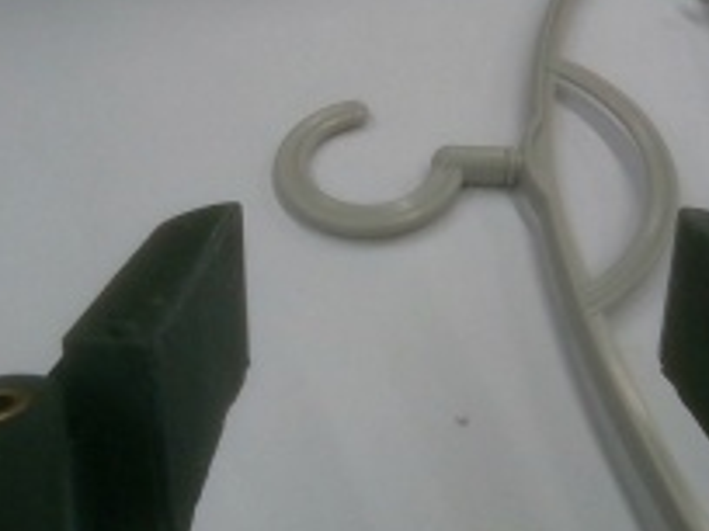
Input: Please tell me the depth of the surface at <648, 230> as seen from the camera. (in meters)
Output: 0.243 meters
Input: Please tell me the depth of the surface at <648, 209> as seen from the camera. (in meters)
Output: 0.250 meters
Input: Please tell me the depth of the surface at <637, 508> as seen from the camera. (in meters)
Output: 0.194 meters
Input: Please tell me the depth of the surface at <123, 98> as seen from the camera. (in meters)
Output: 0.284 meters
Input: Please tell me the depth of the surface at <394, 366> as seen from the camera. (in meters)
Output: 0.218 meters
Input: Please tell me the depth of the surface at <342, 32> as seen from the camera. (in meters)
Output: 0.311 meters
